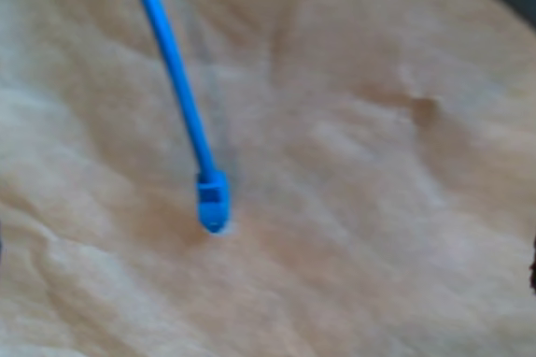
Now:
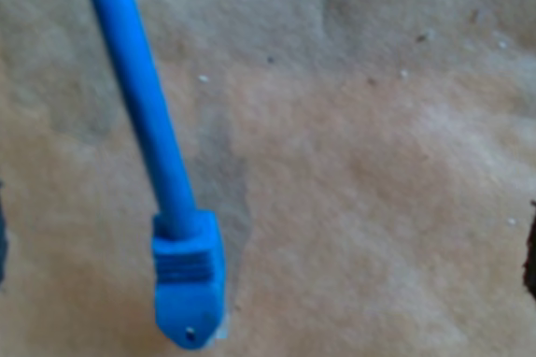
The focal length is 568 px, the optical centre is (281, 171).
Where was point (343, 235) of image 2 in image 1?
[285, 183]
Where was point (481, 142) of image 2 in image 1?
[347, 138]
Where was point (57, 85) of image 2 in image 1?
[152, 118]
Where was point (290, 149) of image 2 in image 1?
[258, 144]
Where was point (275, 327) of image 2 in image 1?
[255, 228]
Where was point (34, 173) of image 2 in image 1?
[141, 158]
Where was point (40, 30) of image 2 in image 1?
[145, 95]
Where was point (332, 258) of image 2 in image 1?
[281, 194]
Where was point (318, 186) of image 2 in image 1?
[272, 160]
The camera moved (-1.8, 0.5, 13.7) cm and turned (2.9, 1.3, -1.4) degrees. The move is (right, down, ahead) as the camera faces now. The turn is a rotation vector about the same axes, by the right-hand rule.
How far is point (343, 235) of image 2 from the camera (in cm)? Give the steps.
Match in image 1: (285, 183)
Lens distortion: small
With the camera's turn undone = (285, 183) rotated by (-2.9, -1.3, 1.4) degrees = (271, 212)
Shift in x = 271 - 343 = -72 px
Pixels from centre = 271 - 281 = -10 px
Depth = (focal length * move right - pixels from centre * move ahead) / shift = (568 * (-1.8) - (-10) * 13.7) / (-72) = (-1022.4 - (-137)) / (-72) = -885.4 / (-72) = 12.3 cm
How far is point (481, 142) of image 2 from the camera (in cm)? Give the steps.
Match in image 1: (347, 138)
Lens distortion: small
With the camera's turn undone = (347, 138) rotated by (-2.9, -1.3, 1.4) degrees = (334, 168)
Shift in x = 334 - 481 = -147 px
Pixels from centre = 334 - 281 = 53 px
Depth = (focal length * move right - pixels from centre * move ahead) / shift = (568 * (-1.8) - 53 * 13.7) / (-147) = (-1022.4 - 726.1) / (-147) = -1748.5 / (-147) = 11.9 cm
